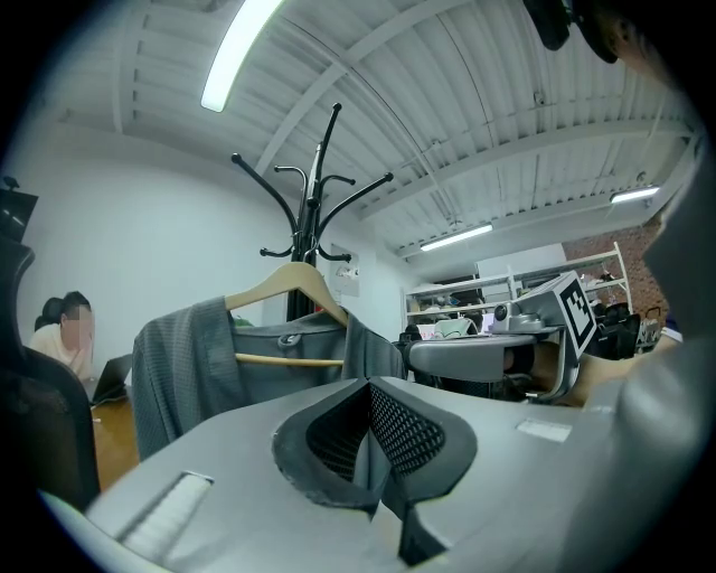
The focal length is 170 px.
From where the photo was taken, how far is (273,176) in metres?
1.555

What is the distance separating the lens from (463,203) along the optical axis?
200.4 centimetres

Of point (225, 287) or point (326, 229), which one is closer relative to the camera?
point (225, 287)

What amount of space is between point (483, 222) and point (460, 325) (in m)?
2.314

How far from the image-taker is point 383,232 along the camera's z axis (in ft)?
9.118

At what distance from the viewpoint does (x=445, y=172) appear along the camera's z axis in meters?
1.463

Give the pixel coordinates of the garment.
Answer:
[185, 359]

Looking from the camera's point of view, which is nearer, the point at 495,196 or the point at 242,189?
the point at 242,189

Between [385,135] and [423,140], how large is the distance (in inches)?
14.36

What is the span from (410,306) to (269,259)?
2.525 metres

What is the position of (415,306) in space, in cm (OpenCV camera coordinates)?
(103.3, 28.1, 309.4)

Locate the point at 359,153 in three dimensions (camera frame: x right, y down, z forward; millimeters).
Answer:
(-14, -1373, 1406)

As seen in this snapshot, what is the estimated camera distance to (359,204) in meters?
2.150

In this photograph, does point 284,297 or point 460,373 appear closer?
point 460,373

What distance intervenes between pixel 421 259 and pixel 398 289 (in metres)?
0.882

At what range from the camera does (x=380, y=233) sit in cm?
281.6

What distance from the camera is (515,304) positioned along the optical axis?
0.483 feet

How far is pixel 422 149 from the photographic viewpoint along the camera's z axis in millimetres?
1313
